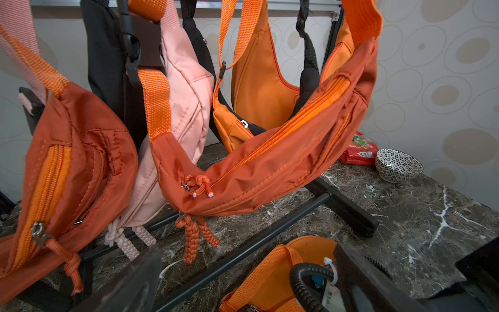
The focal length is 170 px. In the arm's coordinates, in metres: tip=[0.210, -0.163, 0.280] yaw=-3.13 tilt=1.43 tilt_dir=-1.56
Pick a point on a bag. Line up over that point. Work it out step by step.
Bag: pixel (80, 170)
Spot straight below the gripper: below the picture
Gap right in the picture ≈ -0.155 m
Gap up in the picture ≈ 0.077 m
Picture right, in the arm's axes = (cos(yaw), sin(yaw)) = (cos(-3.13), sin(-3.13)) = (-1.000, -0.012)
Picture up, in the arm's axes = (-sin(yaw), cos(yaw)) = (0.012, -1.000)
Move = gap right * picture right + gap up * picture up = -0.155 * (-1.000, -0.012) + 0.077 * (0.012, -1.000) = (0.156, -0.075) m
Target = tip + move = (0.210, -0.163) + (0.156, -0.075) = (0.366, -0.238) m
Distance to move = sqrt(0.156^2 + (-0.075)^2) = 0.173 m
Lined up before the move (within 0.02 m)? 0.173 >= 0.02, so no
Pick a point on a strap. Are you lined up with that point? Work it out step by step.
Strap: pixel (283, 252)
Spot straight below the gripper: below the picture
Gap right in the picture ≈ 0.073 m
Gap up in the picture ≈ 0.126 m
Picture right, in the arm's axes = (cos(yaw), sin(yaw)) = (cos(-3.13), sin(-3.13)) = (-1.000, -0.012)
Picture up, in the arm's axes = (-sin(yaw), cos(yaw)) = (0.012, -1.000)
Move = gap right * picture right + gap up * picture up = 0.073 * (-1.000, -0.012) + 0.126 * (0.012, -1.000) = (-0.071, -0.127) m
Target = tip + move = (0.210, -0.163) + (-0.071, -0.127) = (0.139, -0.290) m
Distance to move = sqrt((-0.071)^2 + (-0.127)^2) = 0.145 m
Lined up (within 0.02 m)? 0.145 >= 0.02, so no
